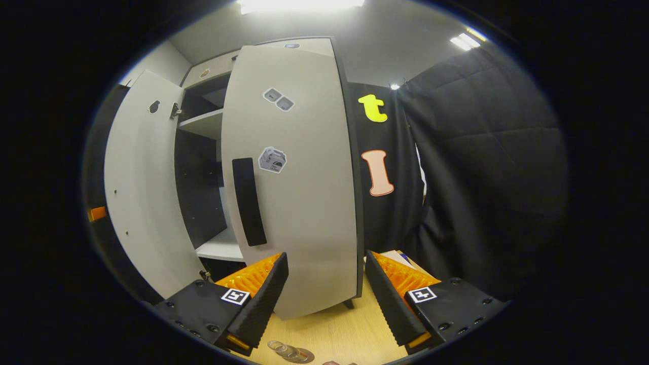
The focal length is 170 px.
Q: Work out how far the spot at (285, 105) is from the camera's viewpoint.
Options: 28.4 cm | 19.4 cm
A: 28.4 cm
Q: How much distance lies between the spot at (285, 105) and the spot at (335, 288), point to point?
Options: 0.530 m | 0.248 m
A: 0.530 m
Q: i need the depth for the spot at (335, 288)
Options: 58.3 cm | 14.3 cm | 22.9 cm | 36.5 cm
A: 36.5 cm
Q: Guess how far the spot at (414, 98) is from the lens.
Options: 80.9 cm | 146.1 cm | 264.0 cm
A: 80.9 cm
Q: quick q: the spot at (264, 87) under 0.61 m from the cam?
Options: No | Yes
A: Yes
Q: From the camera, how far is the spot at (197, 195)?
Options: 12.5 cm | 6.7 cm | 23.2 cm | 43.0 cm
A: 43.0 cm
